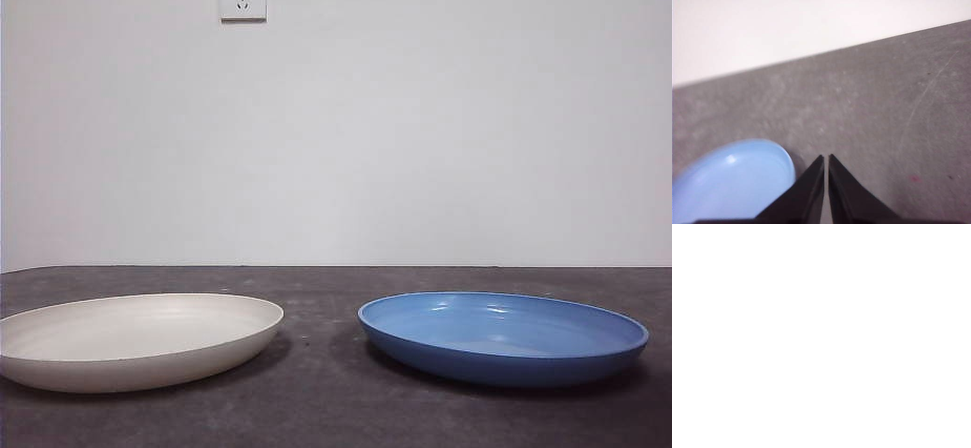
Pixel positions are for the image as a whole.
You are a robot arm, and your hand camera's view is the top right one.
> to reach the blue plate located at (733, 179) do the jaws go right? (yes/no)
no
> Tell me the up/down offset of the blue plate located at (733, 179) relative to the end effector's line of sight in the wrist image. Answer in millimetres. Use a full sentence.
On the wrist cam picture, the blue plate located at (733, 179) is away from where the fingers aim, vertically, by 133 mm down.
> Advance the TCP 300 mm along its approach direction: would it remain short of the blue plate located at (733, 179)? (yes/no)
no
